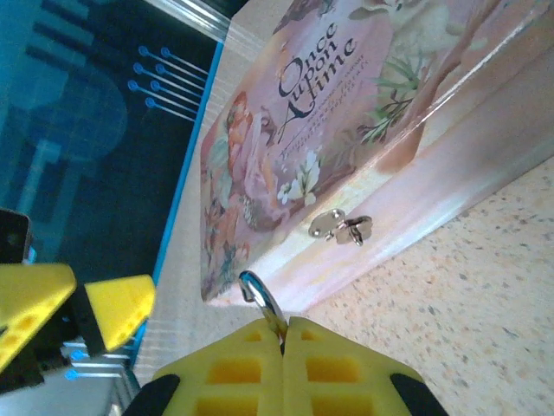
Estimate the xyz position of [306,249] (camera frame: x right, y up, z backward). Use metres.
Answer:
(0.016, -0.021, -0.188)

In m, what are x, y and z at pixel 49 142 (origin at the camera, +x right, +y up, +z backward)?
(-0.407, 0.123, -0.597)

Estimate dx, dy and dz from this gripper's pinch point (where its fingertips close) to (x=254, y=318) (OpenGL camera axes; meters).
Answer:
(-0.025, -0.072, -0.245)

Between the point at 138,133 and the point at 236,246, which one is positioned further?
the point at 138,133

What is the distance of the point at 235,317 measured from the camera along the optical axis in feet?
1.21

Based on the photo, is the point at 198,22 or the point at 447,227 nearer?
the point at 447,227

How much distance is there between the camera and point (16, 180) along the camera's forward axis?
574 millimetres

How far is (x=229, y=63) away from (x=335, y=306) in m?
0.52

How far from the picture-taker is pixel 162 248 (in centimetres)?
70.1

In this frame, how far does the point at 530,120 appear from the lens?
0.458 feet

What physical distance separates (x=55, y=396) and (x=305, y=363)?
0.75m

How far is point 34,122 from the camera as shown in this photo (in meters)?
0.58

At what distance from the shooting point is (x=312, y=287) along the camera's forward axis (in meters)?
0.24

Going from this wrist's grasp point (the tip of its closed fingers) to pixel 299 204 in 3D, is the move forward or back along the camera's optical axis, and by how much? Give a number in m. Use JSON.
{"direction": "forward", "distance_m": 0.087}

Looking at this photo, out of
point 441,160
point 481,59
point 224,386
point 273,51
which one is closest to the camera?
point 224,386

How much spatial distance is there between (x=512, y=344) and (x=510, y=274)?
3.3 cm

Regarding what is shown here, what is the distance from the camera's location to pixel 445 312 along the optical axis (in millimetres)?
188

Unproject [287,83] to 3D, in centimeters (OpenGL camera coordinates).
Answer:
(0.6, 8.6, -22.7)

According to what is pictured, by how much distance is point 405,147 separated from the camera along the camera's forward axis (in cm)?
13.9

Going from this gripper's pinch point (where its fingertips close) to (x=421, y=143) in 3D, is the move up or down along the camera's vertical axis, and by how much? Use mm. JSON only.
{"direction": "up", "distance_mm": 62}

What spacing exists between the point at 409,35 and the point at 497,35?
1.59 inches

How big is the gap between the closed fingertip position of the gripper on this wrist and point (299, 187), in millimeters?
104

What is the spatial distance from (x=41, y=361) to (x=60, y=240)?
435mm

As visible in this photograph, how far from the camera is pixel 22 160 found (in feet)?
1.90

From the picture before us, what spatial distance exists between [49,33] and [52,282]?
60.8 cm

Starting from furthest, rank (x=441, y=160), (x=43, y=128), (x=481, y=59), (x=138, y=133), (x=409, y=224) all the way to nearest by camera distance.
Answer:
(x=138, y=133)
(x=43, y=128)
(x=409, y=224)
(x=441, y=160)
(x=481, y=59)

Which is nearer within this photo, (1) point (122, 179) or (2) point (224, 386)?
(2) point (224, 386)
